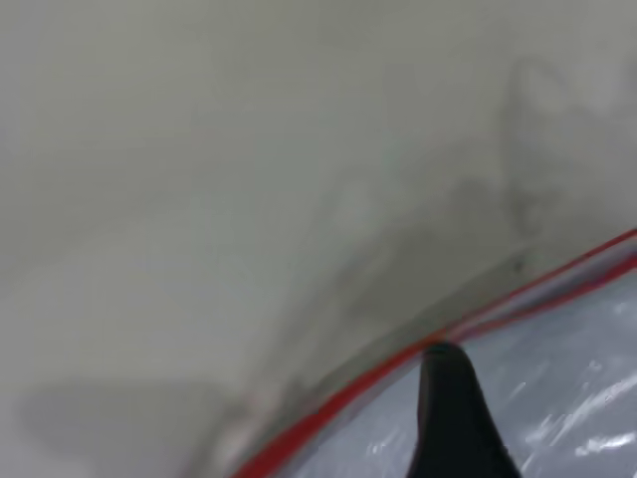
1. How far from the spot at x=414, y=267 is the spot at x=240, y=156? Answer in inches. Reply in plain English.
I get 4.8 inches.
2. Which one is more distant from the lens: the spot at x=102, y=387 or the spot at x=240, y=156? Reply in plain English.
The spot at x=240, y=156 is further away.
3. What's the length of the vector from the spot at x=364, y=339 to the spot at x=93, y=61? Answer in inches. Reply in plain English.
Roughly 8.7 inches.
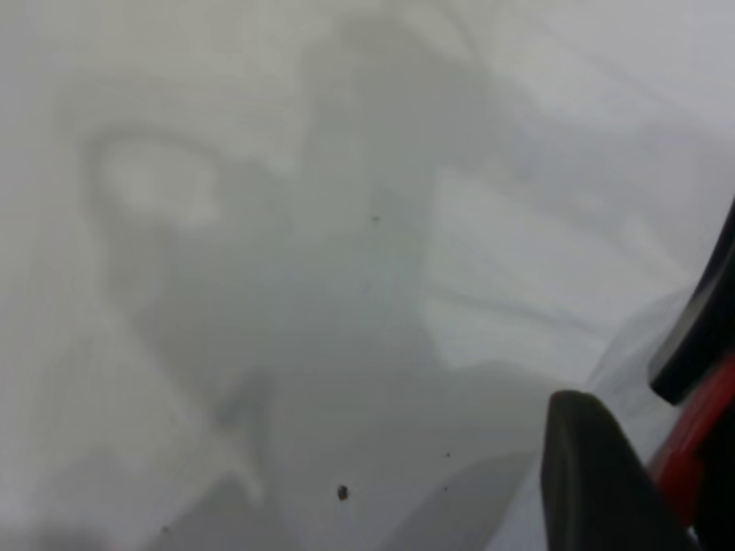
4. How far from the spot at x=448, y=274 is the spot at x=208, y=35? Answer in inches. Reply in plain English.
I get 5.6 inches.
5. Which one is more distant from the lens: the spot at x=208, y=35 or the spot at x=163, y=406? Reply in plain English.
The spot at x=208, y=35 is further away.
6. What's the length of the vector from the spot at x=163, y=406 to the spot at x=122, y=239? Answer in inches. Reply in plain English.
Roughly 2.3 inches.
